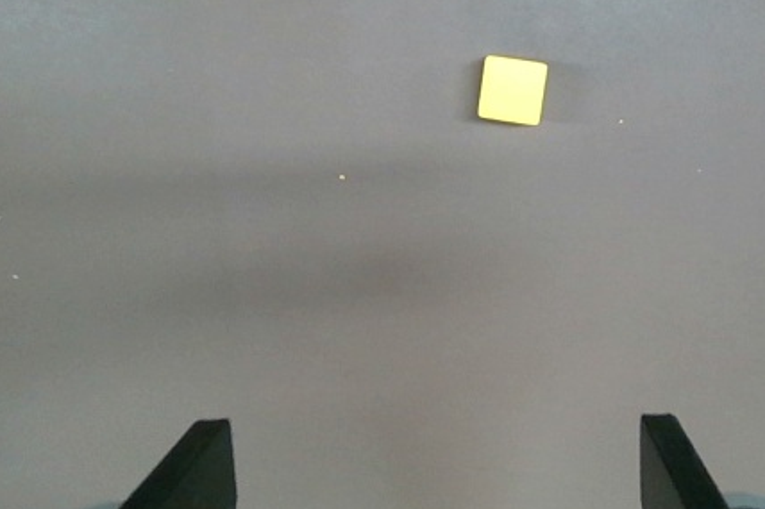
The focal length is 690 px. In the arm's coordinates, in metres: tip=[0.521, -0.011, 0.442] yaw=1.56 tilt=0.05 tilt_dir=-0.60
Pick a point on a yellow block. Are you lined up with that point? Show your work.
Yellow block: at (512, 86)
Where the gripper would land: (480, 167)
Gap right in the picture ≈ 0.027 m
Gap up in the picture ≈ 0.068 m
Picture right, in the arm's axes = (cos(yaw), sin(yaw)) = (cos(1.56), sin(1.56)) = (0.011, 1.000)
Picture up, in the arm's axes = (-sin(yaw), cos(yaw)) = (-1.000, 0.011)
Move = gap right × picture right + gap up × picture up = 0.027 × (0.011, 1.000) + 0.068 × (-1.000, 0.011) = (-0.068, 0.028) m
Target = tip + move = (0.521, -0.011) + (-0.068, 0.028) = (0.453, 0.017) m
Distance to move = √((-0.068)² + 0.028²) = 0.074 m
Lined up (within 0.02 m)? 0.074 ≥ 0.02, so no
